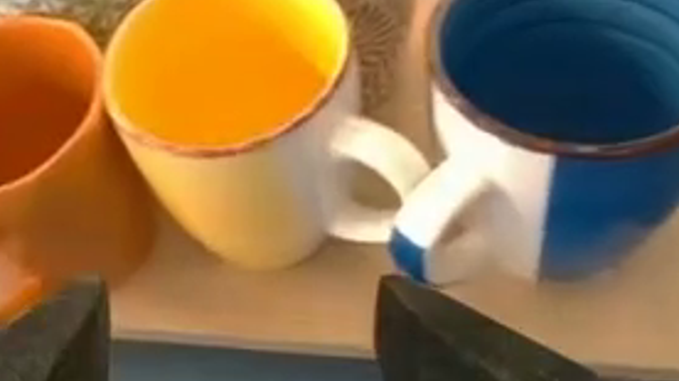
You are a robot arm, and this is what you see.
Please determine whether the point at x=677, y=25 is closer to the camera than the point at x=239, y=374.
yes
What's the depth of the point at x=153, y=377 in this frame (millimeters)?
353
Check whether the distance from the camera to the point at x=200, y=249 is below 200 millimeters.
no
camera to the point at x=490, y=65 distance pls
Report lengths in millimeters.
283
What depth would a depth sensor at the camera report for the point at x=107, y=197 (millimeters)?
284
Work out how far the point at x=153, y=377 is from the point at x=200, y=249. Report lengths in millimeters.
66
